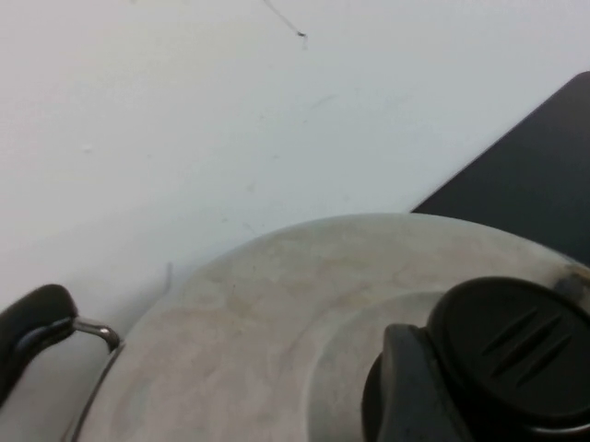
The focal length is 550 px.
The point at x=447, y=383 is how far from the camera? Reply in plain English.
Relative to the camera, the point at x=447, y=383 sits at a depth of 97 millimetres.

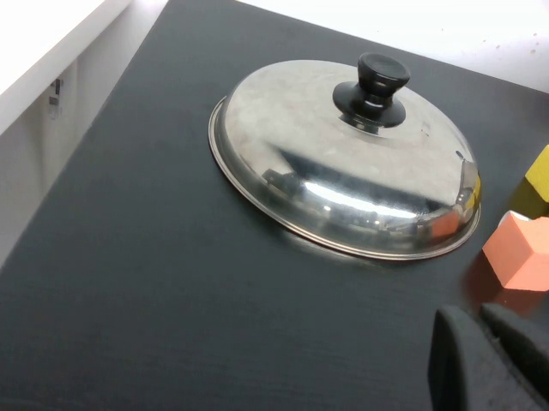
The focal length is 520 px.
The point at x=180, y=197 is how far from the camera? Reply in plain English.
Relative to the camera, the point at x=180, y=197 sits at a depth of 322 millimetres.

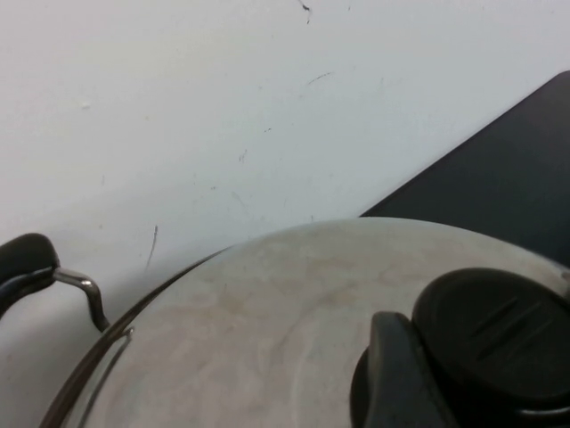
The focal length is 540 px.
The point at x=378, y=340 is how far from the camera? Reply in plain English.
Relative to the camera, the point at x=378, y=340 sits at a depth of 99 millimetres.

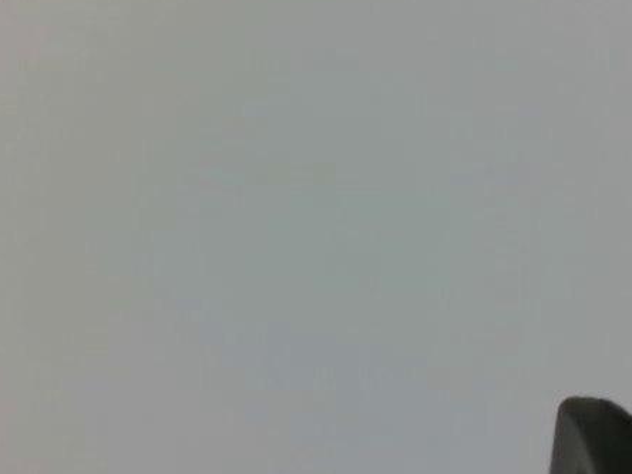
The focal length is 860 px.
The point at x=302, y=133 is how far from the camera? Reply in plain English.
Relative to the camera, the point at x=302, y=133 sits at a depth of 319 millimetres.

